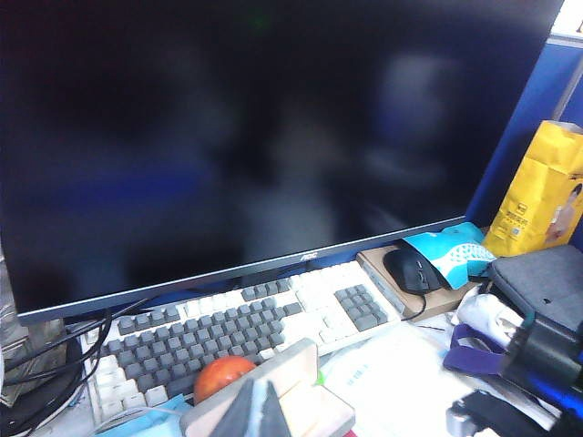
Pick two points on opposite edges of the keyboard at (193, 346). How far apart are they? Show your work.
Physical span ≈ 43.0 cm
Opposite edges: (93, 375), (380, 293)
Span in pixels = √((380 − 93)² + (375 − 293)²) = 298 px
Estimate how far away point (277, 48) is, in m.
0.344
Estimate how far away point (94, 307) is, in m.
0.401
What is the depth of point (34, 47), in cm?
26.2
